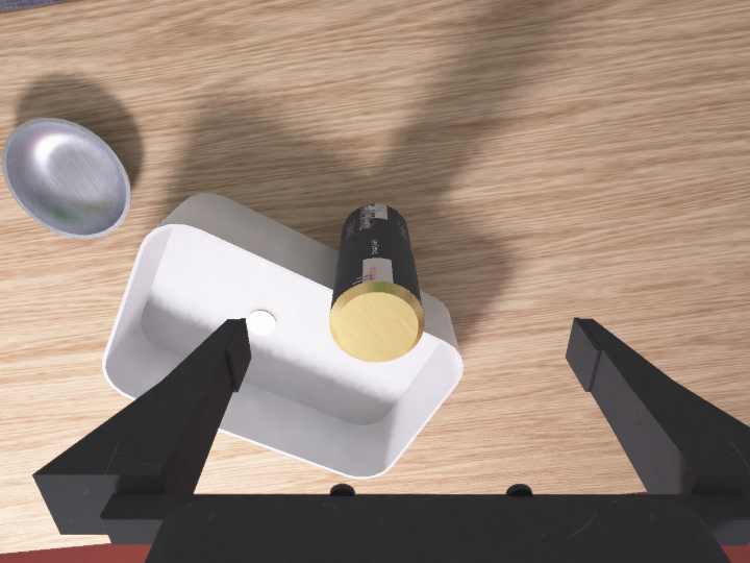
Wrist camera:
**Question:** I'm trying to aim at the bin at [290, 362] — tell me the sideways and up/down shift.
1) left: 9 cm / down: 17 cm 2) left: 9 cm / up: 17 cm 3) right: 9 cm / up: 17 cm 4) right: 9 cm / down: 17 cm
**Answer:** 1

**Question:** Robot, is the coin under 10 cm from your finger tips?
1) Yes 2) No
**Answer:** 2

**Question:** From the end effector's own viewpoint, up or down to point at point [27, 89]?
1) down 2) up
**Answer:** 2

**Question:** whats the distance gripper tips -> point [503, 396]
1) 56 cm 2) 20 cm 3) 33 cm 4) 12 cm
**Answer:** 3

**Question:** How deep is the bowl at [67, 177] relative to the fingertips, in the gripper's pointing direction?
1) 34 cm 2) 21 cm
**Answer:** 2

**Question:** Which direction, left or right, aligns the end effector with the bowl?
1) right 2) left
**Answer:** 2

